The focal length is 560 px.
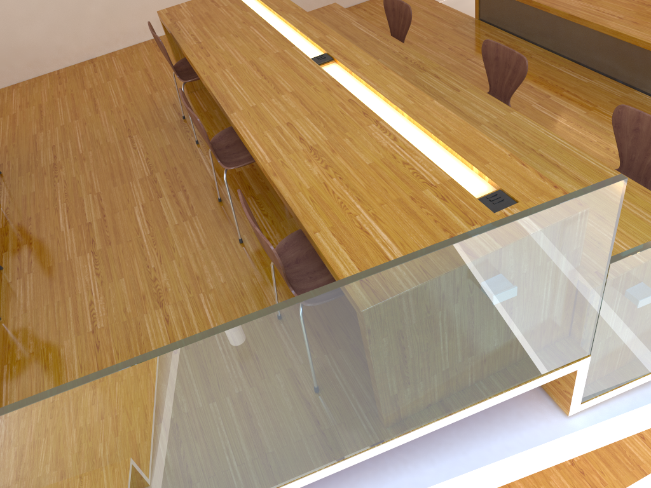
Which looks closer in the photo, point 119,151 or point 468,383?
point 468,383

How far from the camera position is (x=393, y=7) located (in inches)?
154

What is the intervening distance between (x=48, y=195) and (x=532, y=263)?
118 inches

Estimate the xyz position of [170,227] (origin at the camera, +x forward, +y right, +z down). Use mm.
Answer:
(3003, -824, -90)

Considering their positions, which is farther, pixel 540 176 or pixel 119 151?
pixel 119 151

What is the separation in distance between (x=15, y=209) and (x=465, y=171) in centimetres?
279

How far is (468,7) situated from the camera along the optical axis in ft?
19.7

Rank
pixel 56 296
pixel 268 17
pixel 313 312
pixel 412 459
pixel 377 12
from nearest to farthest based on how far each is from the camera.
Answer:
pixel 313 312
pixel 412 459
pixel 56 296
pixel 268 17
pixel 377 12

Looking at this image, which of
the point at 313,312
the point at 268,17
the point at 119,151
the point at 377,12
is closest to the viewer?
the point at 313,312

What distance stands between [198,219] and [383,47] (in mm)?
1594

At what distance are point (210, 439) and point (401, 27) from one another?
3.21m

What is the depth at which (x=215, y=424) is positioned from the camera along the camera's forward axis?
1530 millimetres

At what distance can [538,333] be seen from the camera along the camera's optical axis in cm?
179

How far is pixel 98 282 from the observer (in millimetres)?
2766

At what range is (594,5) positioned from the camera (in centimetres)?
406

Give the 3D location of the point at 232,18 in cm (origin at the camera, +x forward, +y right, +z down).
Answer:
(348, -57, -140)

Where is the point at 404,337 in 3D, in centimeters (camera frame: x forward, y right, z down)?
(158, 22, 26)

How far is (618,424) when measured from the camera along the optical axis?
7.47ft

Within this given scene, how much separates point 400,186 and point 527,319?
1.93 feet

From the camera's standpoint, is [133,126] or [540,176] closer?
[540,176]

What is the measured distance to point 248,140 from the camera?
7.62ft

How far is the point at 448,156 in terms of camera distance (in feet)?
6.64

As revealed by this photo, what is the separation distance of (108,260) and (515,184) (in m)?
2.05
